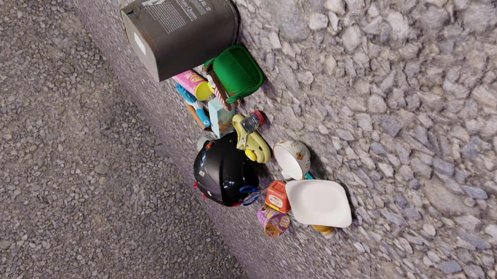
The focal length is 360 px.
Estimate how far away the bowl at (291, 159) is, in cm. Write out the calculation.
Opposite edges: (289, 139), (289, 178)
True span parallel to the image plane ≈ 10.4 cm
Span in pixels = 178 − 139 = 39 px
Distance from the camera = focal length × true span / span in pixels = 360 × 10.4 / 39 = 96.0 cm
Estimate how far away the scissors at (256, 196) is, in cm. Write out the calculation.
Opposite edges: (239, 189), (267, 189)
True span parallel to the image plane ≈ 9.5 cm
Span in pixels = 267 − 239 = 28 px
Distance from the camera = focal length × true span / span in pixels = 360 × 9.5 / 28 = 122.1 cm
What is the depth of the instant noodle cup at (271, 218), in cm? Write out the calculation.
Opposite edges: (257, 211), (288, 226)
True span parallel to the image plane ≈ 13.7 cm
Span in pixels = √((288 − 257)² + (226 − 211)²) = 34 px
Distance from the camera = focal length × true span / span in pixels = 360 × 13.7 / 34 = 145.1 cm
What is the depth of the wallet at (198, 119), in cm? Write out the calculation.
Opposite edges: (187, 105), (212, 131)
True span parallel to the image plane ≈ 14.6 cm
Span in pixels = √((212 − 187)² + (131 − 105)²) = 36 px
Distance from the camera = focal length × true span / span in pixels = 360 × 14.6 / 36 = 146.0 cm
